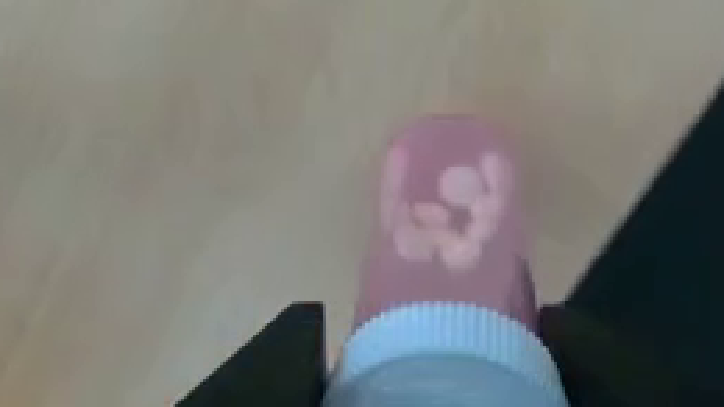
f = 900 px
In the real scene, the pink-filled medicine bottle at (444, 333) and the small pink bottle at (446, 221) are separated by 40 mm, point to point.
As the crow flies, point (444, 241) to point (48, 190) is 73 mm.
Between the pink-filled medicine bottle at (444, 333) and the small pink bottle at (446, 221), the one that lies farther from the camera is the small pink bottle.
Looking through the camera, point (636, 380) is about 84 mm away.
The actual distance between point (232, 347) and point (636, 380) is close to 95 mm.
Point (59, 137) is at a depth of 149 mm.
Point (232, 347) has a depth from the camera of 165 mm.
